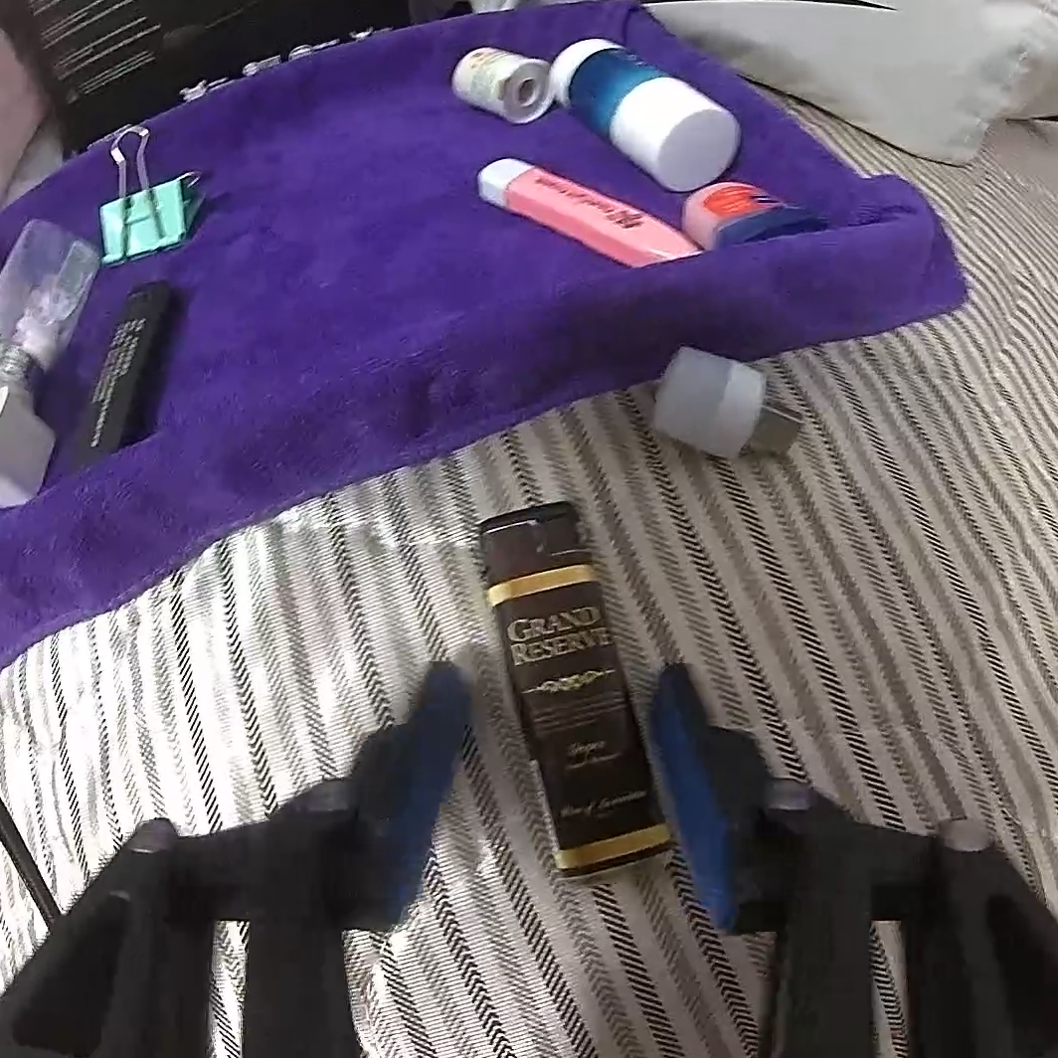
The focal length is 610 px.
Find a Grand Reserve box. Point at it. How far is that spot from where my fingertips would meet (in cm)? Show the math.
Where the fingertips would meet: at (556, 682), depth ≈ 13.1 cm
Grand Reserve box: at (573, 699), depth ≈ 11.6 cm
Forward = object depth − fingertip depth = 11.6 − 13.1 = -1.5 cm
Right of the fingertips ≈ 0.3 cm
Down from the fingertips ≈ 0.0 cm
Distance = √(forward² + right² + down²) = √((-1.5)² + 0.3² + 0.0²) = 1.5 cm
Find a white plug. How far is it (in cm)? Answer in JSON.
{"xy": [711, 401], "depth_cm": 13.2}
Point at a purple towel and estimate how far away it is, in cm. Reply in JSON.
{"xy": [329, 280], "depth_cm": 17.1}
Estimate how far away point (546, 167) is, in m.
0.195
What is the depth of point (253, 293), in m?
0.170
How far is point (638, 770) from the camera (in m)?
0.111
